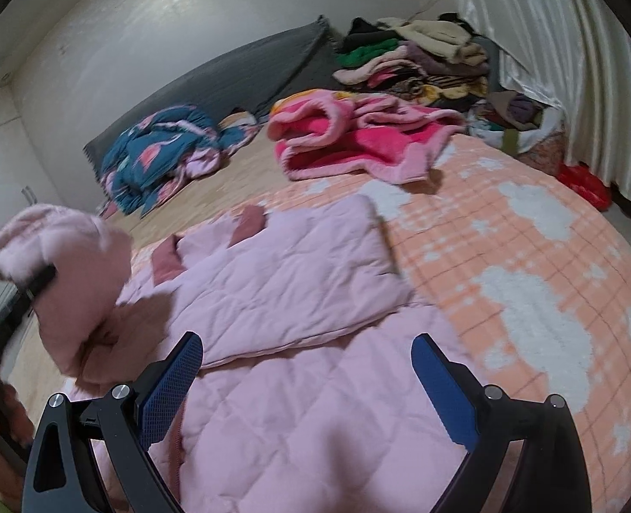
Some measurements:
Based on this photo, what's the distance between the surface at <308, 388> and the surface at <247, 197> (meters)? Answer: around 0.53 m
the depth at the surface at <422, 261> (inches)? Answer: around 12 in
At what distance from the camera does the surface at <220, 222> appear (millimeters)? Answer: around 464 mm
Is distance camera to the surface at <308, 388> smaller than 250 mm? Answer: yep
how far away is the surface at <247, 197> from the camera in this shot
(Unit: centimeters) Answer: around 63 cm
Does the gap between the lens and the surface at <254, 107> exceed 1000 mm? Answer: yep
